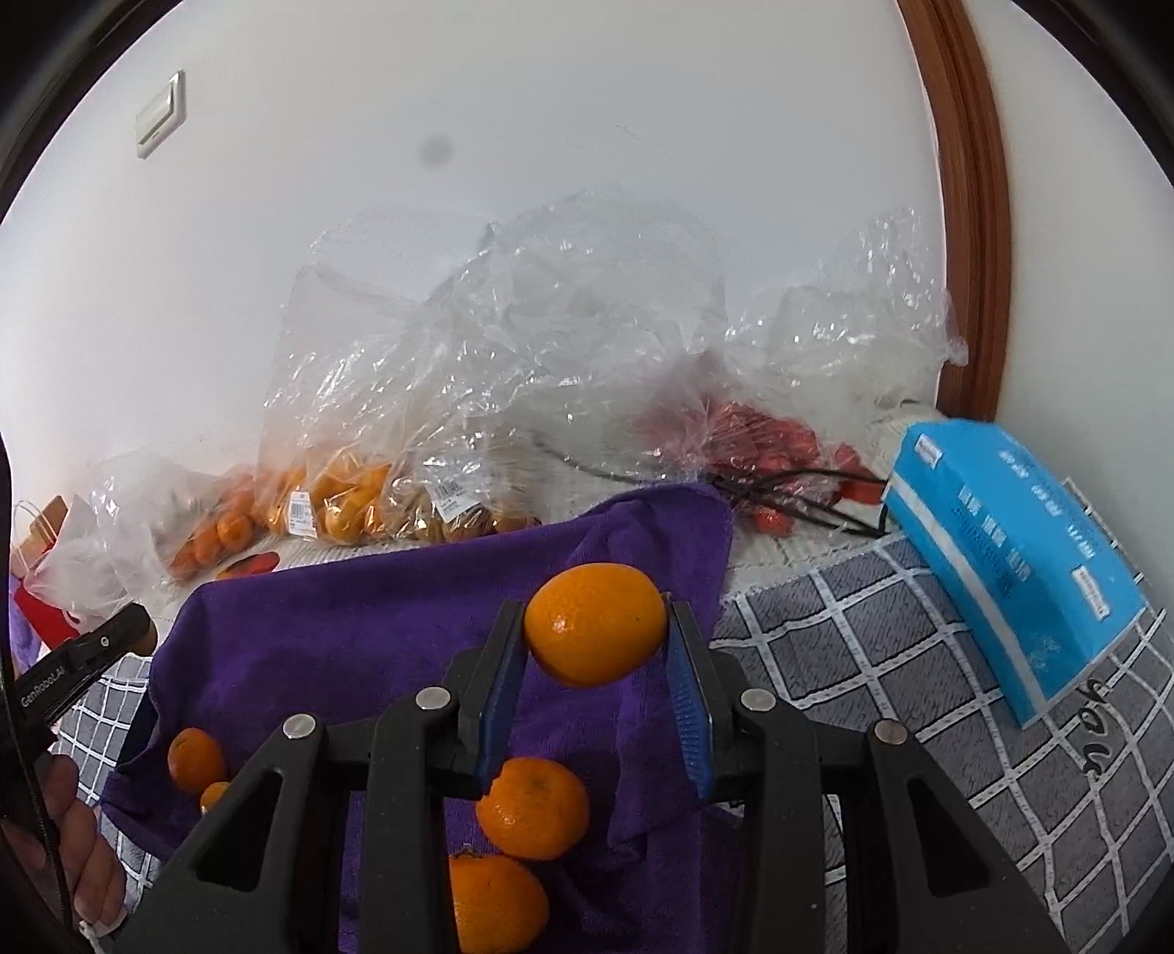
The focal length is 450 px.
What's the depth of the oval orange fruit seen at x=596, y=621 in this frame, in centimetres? Approximately 10.1cm
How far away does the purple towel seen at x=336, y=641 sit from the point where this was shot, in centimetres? Approximately 23.6cm
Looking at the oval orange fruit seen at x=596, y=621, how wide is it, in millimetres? Approximately 35mm
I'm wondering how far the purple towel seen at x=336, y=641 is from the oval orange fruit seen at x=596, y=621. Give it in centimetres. Approximately 21.8cm
